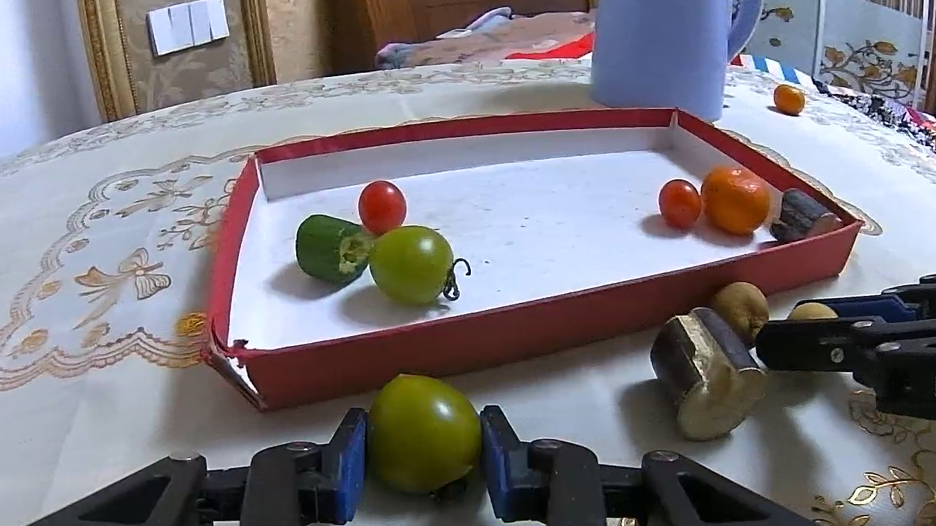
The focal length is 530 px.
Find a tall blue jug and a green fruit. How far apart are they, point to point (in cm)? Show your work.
Tall blue jug: pixel (666, 37), depth ≈ 42.4 cm
Green fruit: pixel (422, 444), depth ≈ 13.3 cm
Difference across the image ≈ 36.6 cm
Depth difference = 42.4 - 13.3 = 29.1 cm
Distance = √(difference across the image² + depth difference²) = √(36.6² + 29.1²) = 46.8 cm
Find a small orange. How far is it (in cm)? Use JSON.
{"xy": [736, 199], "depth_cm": 25.5}
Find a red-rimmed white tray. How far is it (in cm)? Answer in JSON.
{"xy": [548, 202], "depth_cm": 30.3}
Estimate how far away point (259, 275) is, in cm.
25.1
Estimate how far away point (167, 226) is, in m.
0.315
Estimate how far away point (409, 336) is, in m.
0.170
